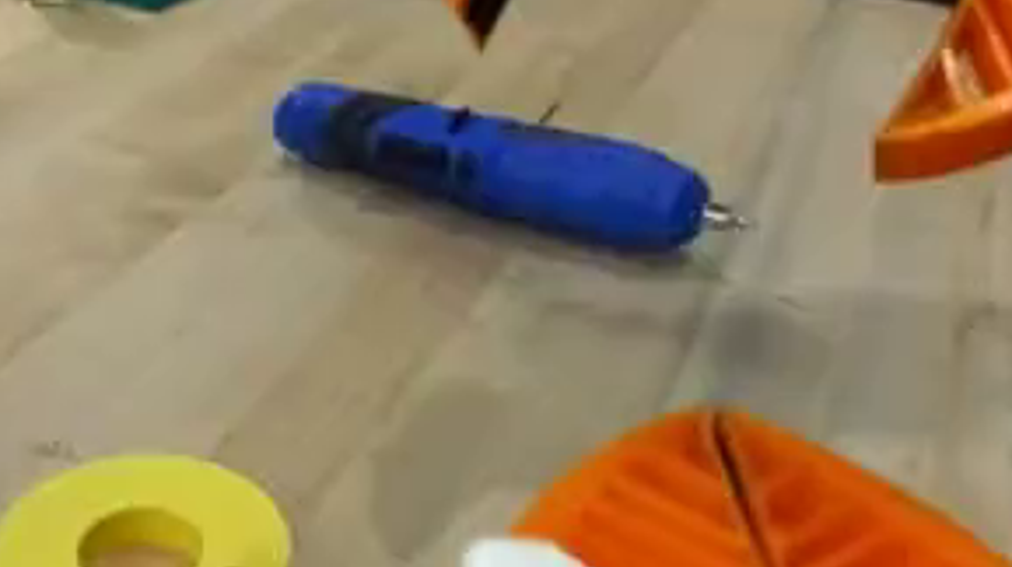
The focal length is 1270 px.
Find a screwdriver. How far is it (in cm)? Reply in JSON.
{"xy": [488, 166], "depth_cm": 56.6}
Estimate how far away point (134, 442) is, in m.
0.44
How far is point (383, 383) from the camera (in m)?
0.48
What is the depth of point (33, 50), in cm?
70.8
